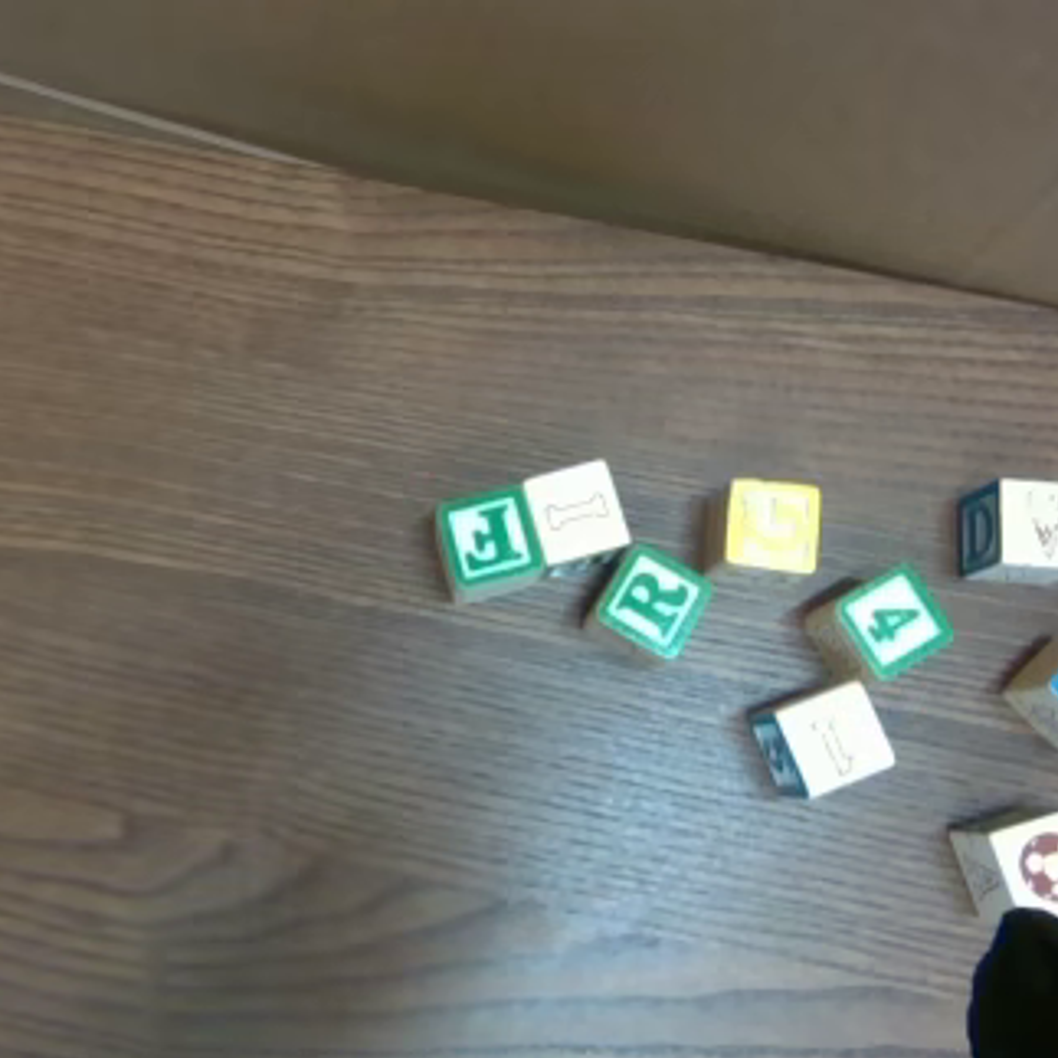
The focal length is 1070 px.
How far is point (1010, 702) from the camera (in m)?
0.370
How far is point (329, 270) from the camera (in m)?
0.408
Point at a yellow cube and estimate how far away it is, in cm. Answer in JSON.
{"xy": [764, 512], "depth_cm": 35.6}
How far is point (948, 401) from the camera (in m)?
0.396
